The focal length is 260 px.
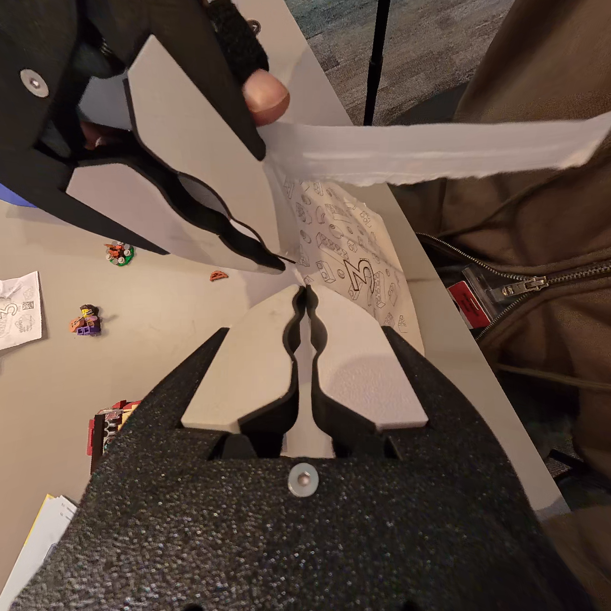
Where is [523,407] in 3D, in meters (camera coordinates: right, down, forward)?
(0.244, 0.114, 0.287)

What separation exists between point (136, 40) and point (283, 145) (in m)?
0.059

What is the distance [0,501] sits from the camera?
0.923 ft

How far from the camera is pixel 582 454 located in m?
0.213

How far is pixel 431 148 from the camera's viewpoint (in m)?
0.115

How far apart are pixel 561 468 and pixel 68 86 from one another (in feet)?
1.762

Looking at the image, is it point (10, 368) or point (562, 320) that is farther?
point (10, 368)

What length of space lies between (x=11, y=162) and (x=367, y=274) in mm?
167

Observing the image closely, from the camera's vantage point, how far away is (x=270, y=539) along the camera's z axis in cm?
4.2

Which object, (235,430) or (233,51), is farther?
(233,51)

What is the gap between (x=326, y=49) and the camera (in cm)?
139.5

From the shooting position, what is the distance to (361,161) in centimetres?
12.2

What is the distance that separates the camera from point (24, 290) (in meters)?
0.323

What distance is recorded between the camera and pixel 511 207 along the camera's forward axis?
20.0cm

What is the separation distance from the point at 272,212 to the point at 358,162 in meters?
0.051

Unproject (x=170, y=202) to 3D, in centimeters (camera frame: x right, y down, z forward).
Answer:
(-5.4, -4.1, 10.1)

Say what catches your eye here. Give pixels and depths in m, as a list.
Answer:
- grey table [149, 330]: 0.300 m
- white paper bag [350, 251]: 0.166 m
- small minifigure [86, 320]: 0.299 m

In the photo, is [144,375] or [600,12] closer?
[600,12]
